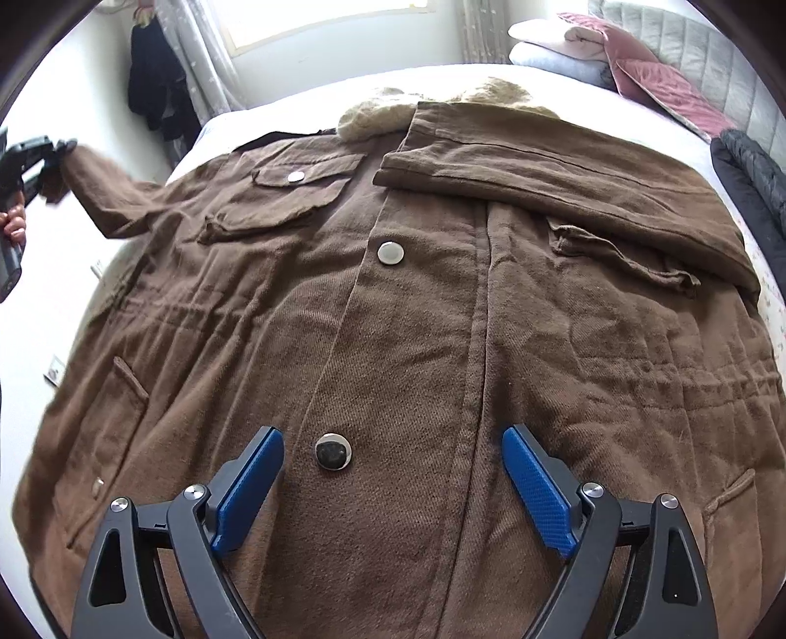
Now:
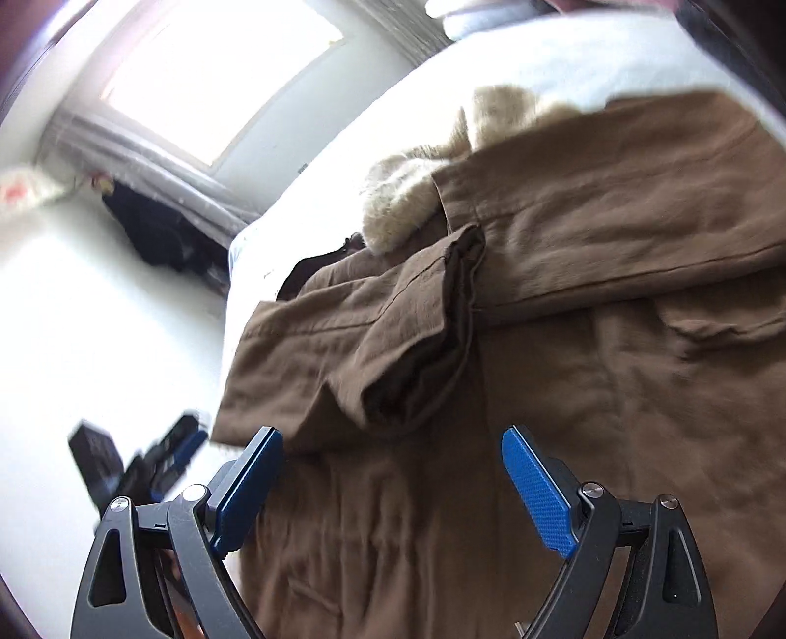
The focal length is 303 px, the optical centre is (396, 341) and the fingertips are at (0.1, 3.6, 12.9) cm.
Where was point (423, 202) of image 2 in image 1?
[399, 118]
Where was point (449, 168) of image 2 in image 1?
[434, 103]
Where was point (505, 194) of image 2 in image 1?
[464, 133]
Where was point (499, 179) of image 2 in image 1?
[467, 123]
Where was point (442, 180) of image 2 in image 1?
[424, 107]
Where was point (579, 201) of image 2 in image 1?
[519, 156]
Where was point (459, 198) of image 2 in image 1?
[428, 120]
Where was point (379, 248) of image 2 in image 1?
[345, 133]
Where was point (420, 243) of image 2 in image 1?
[379, 142]
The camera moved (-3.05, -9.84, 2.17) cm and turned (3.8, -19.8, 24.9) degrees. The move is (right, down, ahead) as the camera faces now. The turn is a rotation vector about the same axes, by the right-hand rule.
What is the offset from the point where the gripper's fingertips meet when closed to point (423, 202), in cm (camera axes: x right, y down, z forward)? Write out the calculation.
In image 1: (399, 118)
Lens distortion: too large to triangulate
Depth ~ 26.3 cm
Right of the camera ~ 2.6 cm
Down from the camera ~ -13.0 cm
From the fingertips = (right, down, depth) - fingertips = (2.6, -13.0, 26.3) - (0.1, 3.6, 12.9) = (2.5, -16.6, 13.4) cm
Between the fingers? no
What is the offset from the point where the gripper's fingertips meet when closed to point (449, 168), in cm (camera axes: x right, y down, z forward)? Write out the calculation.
In image 1: (434, 103)
Lens distortion: too large to triangulate
Depth ~ 24.0 cm
Right of the camera ~ 4.9 cm
Down from the camera ~ -15.7 cm
From the fingertips = (right, down, depth) - fingertips = (4.9, -15.7, 24.0) - (0.1, 3.6, 12.9) = (4.8, -19.3, 11.1) cm
Between the fingers? no
